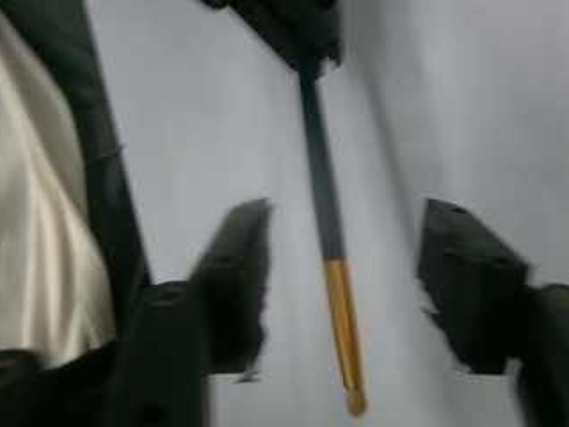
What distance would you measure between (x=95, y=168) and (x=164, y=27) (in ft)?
0.337

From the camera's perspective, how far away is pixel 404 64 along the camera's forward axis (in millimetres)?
191

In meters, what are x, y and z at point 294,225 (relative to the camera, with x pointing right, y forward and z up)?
(0.006, 0.206, -0.006)

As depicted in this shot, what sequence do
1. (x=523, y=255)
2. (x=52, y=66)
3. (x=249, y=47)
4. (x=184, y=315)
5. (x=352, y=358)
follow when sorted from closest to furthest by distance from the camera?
1. (x=184, y=315)
2. (x=352, y=358)
3. (x=523, y=255)
4. (x=249, y=47)
5. (x=52, y=66)

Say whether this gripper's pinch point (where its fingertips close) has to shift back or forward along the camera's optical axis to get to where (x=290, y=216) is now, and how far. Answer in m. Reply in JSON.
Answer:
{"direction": "forward", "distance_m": 0.094}

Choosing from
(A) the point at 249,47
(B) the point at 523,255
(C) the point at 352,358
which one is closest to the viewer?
(C) the point at 352,358

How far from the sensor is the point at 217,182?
214mm

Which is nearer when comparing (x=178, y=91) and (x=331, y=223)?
(x=331, y=223)

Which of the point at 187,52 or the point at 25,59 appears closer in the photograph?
the point at 187,52

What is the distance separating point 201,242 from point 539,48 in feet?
0.647

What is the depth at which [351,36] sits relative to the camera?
0.196 meters

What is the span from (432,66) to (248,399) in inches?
7.93

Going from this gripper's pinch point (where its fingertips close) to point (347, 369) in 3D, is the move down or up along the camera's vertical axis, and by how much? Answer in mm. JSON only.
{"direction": "down", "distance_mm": 37}

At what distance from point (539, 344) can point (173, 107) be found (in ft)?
0.668

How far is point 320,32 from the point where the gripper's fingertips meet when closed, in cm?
7.5

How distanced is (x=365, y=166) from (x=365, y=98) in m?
0.034

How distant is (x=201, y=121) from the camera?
0.214 m

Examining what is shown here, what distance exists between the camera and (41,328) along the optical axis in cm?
23.9

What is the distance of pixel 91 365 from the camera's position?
0.068 m

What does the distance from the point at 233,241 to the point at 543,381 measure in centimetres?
6.2

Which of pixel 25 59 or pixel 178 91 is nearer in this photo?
pixel 178 91

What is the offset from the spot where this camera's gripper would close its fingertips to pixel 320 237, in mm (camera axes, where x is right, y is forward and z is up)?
(-4, 5, -1)

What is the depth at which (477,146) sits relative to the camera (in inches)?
7.28

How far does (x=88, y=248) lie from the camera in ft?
0.782

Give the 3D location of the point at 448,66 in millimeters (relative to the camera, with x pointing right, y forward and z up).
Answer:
(82, 186, 73)

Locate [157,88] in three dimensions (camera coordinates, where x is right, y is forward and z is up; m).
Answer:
(-0.070, 0.219, 0.070)

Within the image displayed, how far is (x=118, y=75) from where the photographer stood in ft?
0.733
